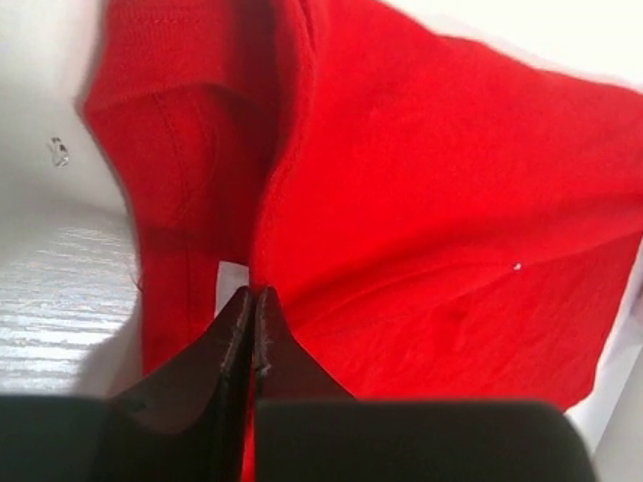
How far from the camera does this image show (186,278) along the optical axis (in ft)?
0.543

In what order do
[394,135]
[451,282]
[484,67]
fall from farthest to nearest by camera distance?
[451,282]
[484,67]
[394,135]

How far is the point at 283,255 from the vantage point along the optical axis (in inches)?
7.44

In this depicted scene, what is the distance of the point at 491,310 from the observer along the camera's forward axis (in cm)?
35.5

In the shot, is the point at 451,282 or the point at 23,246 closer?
the point at 23,246

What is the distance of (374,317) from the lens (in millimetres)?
242

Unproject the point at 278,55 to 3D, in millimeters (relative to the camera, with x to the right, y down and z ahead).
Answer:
(-12, -52, 157)

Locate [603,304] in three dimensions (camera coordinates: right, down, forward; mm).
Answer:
(270, 61, 568)

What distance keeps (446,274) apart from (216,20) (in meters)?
0.171

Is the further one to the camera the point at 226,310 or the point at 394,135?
the point at 394,135

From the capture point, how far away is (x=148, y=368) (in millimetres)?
171

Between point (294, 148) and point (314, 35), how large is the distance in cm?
3.2

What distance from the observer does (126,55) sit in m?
0.130

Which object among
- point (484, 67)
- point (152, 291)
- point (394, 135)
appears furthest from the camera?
point (484, 67)

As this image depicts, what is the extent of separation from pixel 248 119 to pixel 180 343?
2.79 inches

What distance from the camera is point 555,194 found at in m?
0.335

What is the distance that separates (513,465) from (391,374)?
0.253m

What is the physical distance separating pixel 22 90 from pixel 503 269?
26.2 centimetres

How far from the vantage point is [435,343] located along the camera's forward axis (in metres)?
0.308

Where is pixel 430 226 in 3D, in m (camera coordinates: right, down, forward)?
(0.047, -0.006, 0.250)

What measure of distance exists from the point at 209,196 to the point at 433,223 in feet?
0.395

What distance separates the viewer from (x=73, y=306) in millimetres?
148

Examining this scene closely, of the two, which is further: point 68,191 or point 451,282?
point 451,282
